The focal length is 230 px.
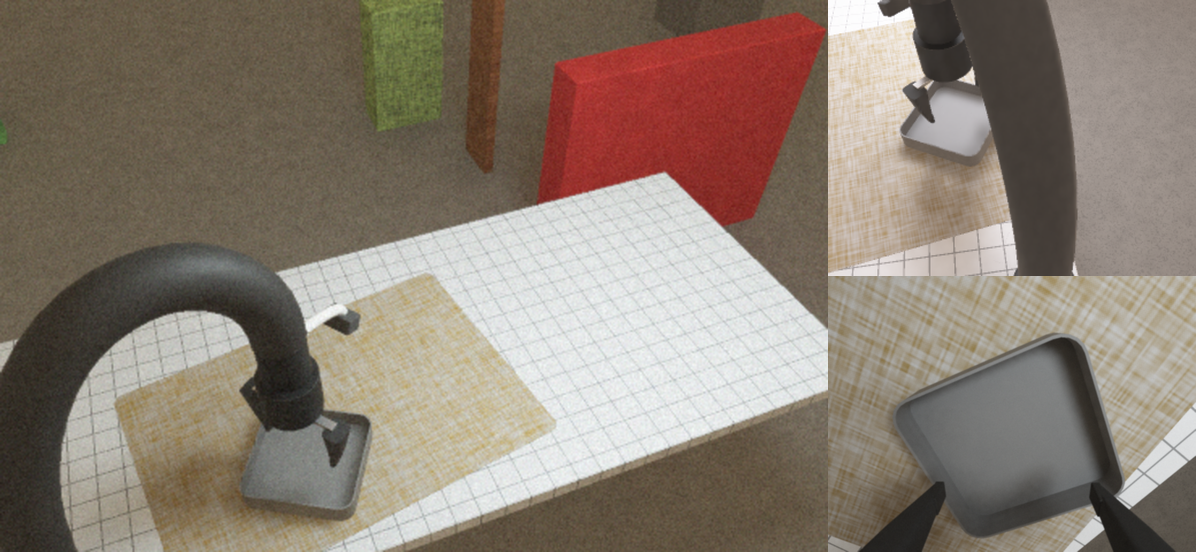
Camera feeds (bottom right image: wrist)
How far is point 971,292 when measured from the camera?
174 millimetres

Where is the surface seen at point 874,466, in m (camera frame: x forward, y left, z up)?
(0.232, 0.141, -0.054)

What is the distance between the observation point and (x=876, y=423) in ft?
0.70

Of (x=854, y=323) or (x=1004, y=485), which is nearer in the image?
(x=854, y=323)

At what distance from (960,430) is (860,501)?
147 millimetres

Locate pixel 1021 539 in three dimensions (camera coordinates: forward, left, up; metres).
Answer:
(0.267, -0.011, -0.148)

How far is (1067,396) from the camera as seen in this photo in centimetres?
20.1

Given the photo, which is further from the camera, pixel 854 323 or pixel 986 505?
pixel 986 505

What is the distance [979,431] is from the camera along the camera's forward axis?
0.21 m

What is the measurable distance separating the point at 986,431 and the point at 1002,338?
8.4cm

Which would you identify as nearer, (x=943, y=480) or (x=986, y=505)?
(x=943, y=480)

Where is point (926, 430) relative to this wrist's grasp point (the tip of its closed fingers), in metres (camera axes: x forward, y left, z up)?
(0.051, 0.084, 0.039)

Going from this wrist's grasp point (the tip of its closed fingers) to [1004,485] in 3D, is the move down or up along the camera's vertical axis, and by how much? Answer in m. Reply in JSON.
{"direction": "down", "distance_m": 0.020}

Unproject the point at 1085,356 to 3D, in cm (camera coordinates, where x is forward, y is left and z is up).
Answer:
(16.3, -5.3, 4.1)

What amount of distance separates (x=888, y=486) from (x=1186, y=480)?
115.5 centimetres

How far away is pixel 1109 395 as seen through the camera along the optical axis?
20.3 cm

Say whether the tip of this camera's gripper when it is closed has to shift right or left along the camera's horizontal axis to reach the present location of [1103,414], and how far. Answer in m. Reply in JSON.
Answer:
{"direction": "right", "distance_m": 0.068}

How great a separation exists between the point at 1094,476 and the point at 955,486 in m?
0.14

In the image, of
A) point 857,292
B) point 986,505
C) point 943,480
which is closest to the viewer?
point 857,292

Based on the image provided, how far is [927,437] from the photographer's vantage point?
216 millimetres

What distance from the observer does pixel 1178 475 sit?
959 millimetres

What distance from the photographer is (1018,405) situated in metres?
0.20

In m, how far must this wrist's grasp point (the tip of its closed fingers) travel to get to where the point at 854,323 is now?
0.18

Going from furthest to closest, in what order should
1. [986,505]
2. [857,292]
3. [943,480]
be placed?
[986,505]
[943,480]
[857,292]

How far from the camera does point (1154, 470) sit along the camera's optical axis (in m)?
0.23

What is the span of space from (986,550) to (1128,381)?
0.25 m

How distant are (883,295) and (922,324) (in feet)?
0.11
